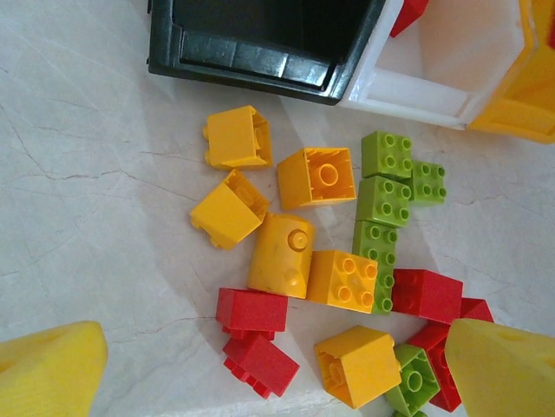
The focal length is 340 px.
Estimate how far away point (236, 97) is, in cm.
22.8
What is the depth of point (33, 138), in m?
0.177
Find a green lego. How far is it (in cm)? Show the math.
Pixel: (386, 151)
Opposite edges: (362, 155), (410, 155)
Span in pixels = 410 - 362 = 48 px
Physical span: about 3.6 cm
Distance = focal length * physical span / span in pixels = 340 * 3.6 / 48 = 25.5 cm
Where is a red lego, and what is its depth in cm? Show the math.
Pixel: (430, 295)
Opposite edges: (394, 286), (459, 303)
Span in pixels = sqrt((459 - 394)^2 + (303 - 286)^2) = 67 px
Physical span: about 4.6 cm
Distance = focal length * physical span / span in pixels = 340 * 4.6 / 67 = 23.3 cm
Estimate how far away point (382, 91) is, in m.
0.228
